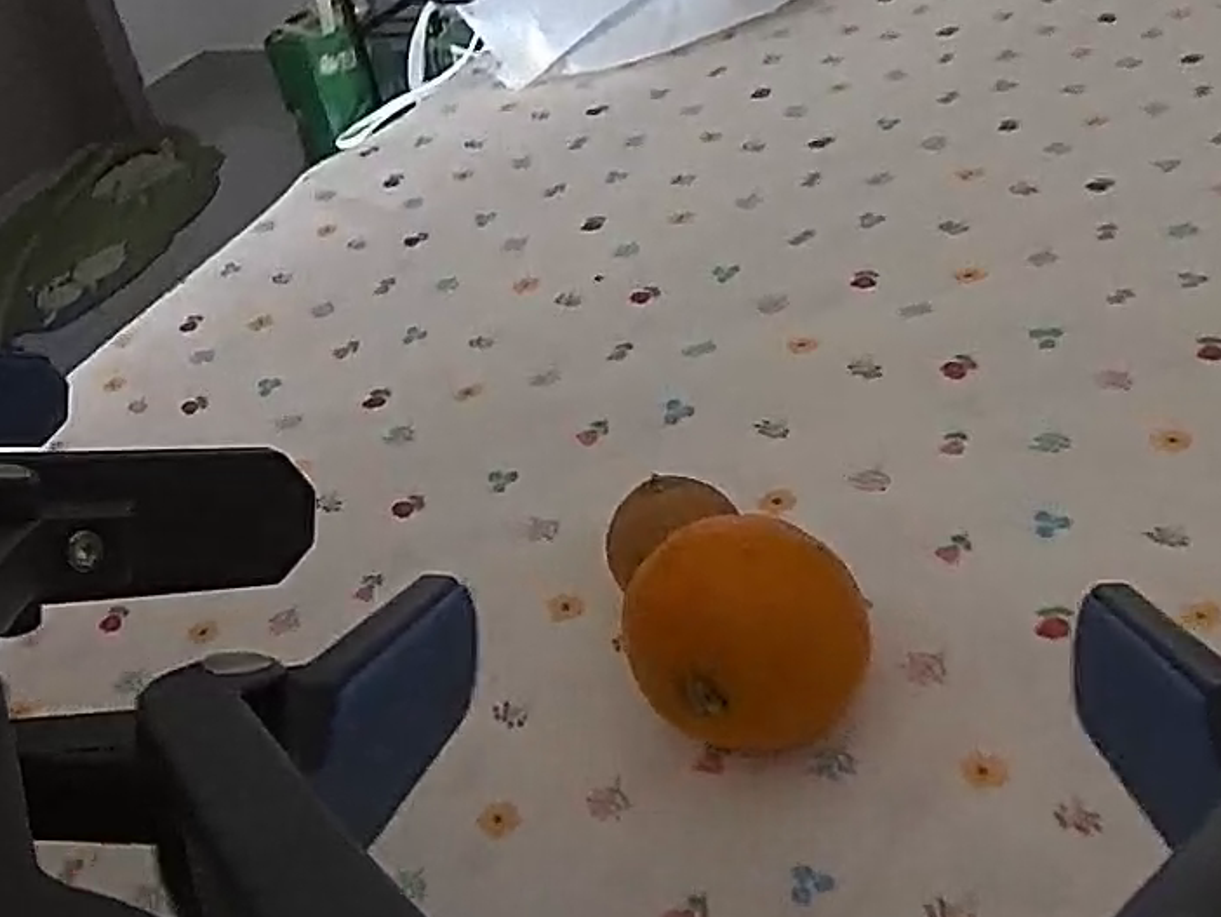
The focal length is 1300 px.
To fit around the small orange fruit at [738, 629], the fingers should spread four centimetres.
